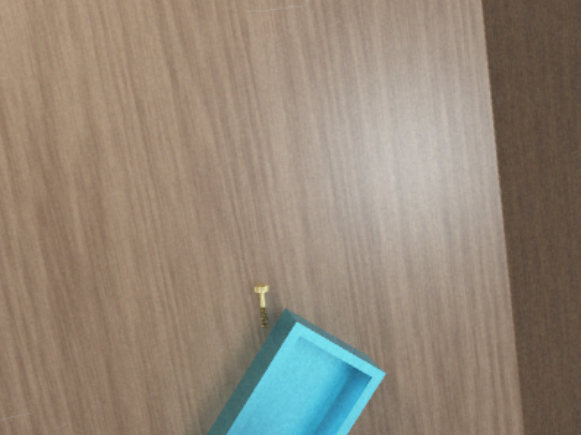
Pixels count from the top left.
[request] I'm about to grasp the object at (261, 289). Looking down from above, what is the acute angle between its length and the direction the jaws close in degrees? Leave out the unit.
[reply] 87
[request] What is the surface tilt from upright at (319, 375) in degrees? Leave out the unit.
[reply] 90
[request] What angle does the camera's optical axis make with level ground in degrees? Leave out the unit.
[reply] 77
